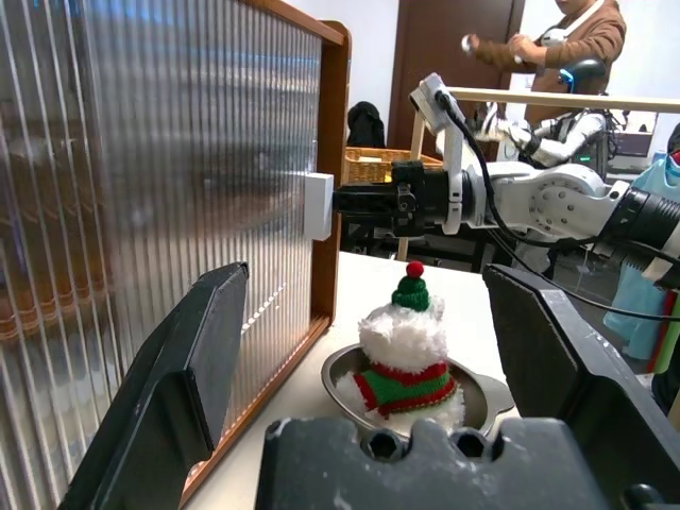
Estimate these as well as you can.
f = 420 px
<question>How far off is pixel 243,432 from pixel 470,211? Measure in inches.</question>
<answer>~10 in</answer>
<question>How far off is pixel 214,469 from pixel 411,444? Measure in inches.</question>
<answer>~11 in</answer>
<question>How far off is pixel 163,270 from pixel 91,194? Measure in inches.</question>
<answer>~2 in</answer>
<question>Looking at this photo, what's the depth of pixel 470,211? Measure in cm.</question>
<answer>~36 cm</answer>
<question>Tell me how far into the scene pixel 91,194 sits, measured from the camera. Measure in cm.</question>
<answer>~16 cm</answer>
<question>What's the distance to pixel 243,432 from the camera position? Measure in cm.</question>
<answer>~31 cm</answer>
